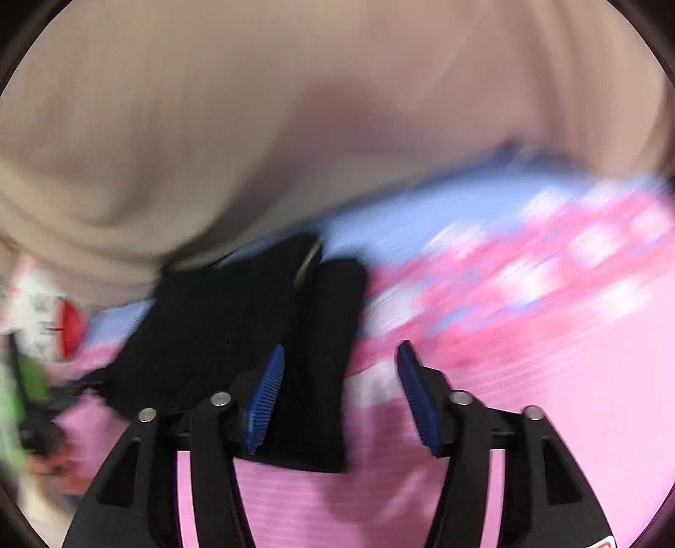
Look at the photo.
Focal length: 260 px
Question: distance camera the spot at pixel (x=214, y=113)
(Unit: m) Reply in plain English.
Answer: Around 0.149 meters.

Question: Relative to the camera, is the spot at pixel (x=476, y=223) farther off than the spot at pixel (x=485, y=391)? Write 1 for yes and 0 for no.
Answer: 1

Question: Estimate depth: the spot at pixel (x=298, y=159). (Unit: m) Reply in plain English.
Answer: Maybe 0.199 meters.

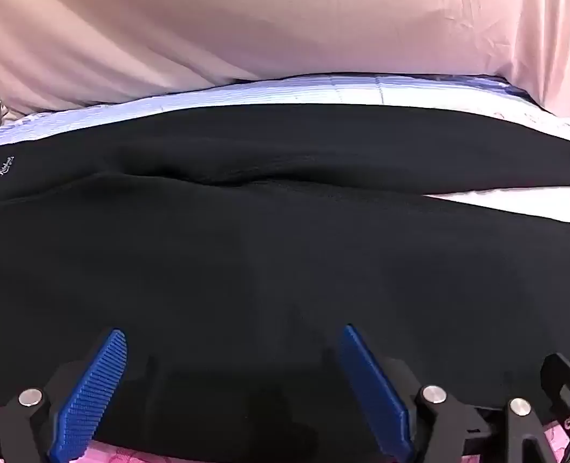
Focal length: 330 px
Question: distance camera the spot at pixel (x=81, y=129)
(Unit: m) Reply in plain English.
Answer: Around 0.361 meters.

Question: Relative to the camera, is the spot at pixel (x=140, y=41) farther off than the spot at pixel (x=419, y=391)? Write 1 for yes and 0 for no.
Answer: 1

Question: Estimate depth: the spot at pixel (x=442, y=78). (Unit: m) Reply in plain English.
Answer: Maybe 0.502 meters.

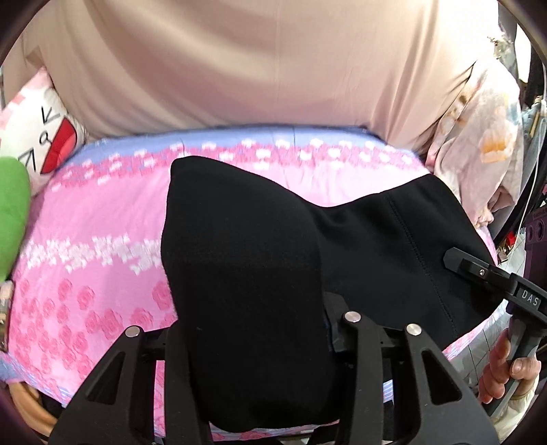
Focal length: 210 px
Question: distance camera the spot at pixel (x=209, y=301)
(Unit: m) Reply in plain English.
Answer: Around 0.071 meters.

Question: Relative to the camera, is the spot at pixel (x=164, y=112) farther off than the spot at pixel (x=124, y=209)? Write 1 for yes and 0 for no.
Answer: 1

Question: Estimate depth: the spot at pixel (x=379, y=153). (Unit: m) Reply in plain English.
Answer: Maybe 0.605 meters.

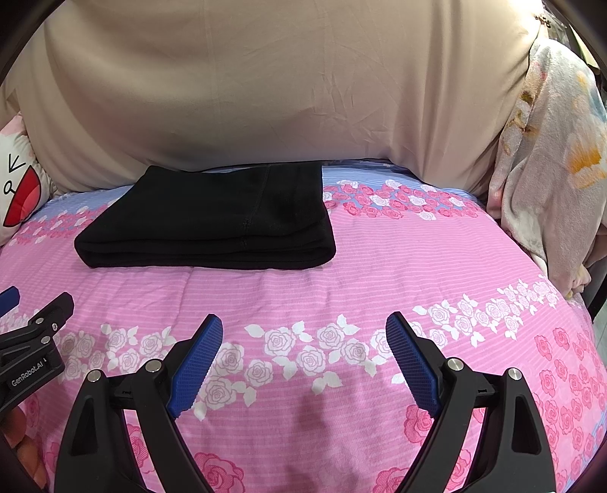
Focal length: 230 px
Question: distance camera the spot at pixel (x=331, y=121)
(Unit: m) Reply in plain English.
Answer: Around 0.383 meters.

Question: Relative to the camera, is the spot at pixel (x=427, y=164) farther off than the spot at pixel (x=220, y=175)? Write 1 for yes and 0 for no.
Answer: 1

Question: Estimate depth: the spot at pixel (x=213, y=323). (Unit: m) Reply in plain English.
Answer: Maybe 0.106 meters.

